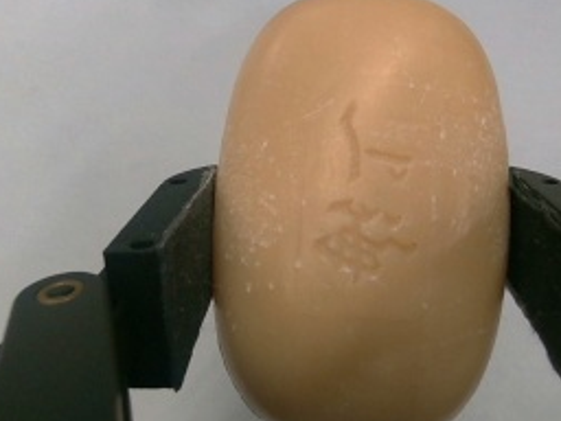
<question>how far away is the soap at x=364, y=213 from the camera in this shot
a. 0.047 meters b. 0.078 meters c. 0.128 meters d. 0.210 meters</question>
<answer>b. 0.078 meters</answer>
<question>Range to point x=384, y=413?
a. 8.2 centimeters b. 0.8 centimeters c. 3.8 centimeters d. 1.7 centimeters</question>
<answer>a. 8.2 centimeters</answer>
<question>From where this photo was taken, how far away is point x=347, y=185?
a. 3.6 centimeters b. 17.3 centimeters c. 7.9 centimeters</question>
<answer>c. 7.9 centimeters</answer>
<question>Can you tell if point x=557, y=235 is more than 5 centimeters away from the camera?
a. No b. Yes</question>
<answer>b. Yes</answer>
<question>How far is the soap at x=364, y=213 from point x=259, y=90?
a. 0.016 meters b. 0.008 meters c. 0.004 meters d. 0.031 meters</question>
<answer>d. 0.031 meters</answer>
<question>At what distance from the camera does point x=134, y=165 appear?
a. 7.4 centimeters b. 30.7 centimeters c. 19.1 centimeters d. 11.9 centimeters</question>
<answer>c. 19.1 centimeters</answer>
